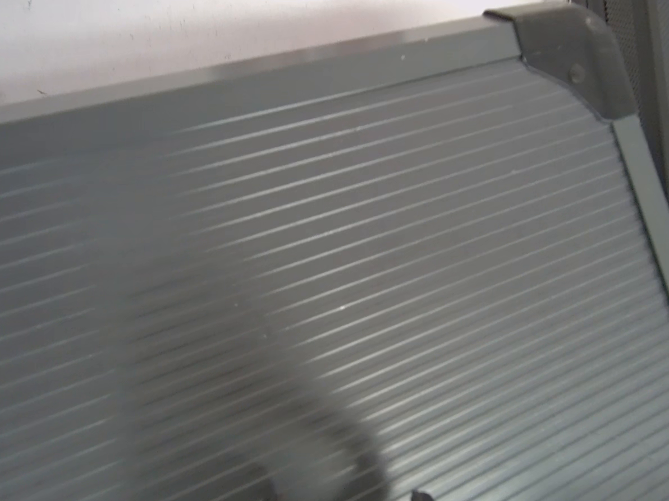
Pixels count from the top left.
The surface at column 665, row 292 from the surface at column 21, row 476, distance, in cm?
20.2 centimeters
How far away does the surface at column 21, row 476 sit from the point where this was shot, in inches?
3.1 inches
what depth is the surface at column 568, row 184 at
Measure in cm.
13.6 centimeters
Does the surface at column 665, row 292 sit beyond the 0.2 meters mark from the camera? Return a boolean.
false
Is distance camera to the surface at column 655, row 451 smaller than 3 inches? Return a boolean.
false
